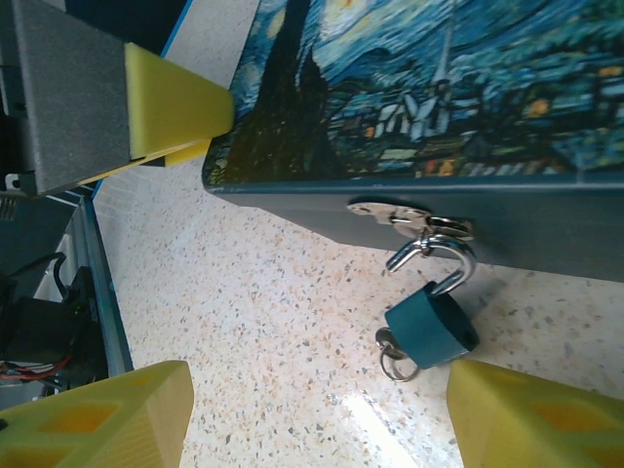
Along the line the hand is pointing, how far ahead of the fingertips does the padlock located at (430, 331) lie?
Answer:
Approx. 0.9 in
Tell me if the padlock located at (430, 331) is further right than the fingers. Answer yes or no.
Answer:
Yes
